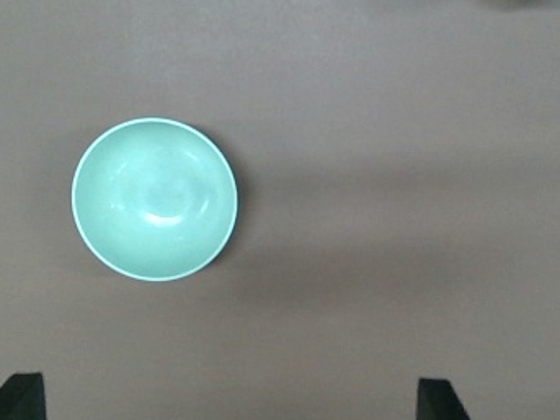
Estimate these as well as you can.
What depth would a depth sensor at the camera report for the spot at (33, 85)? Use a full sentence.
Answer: In camera coordinates, the spot at (33, 85) has a depth of 0.55 m.
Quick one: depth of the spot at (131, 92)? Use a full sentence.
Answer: The estimated depth of the spot at (131, 92) from the camera is 0.55 m.
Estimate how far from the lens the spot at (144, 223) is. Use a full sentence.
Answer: Relative to the camera, the spot at (144, 223) sits at a depth of 0.57 m.
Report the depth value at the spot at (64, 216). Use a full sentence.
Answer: The estimated depth of the spot at (64, 216) from the camera is 0.58 m.
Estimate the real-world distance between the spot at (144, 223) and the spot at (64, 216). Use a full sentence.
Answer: The straight-line distance between the spot at (144, 223) and the spot at (64, 216) is 0.08 m.
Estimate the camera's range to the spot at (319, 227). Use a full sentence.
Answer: Along the camera's viewing axis, the spot at (319, 227) is 0.57 m out.
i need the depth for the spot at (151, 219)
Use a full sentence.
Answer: The spot at (151, 219) sits 0.57 m from the camera.
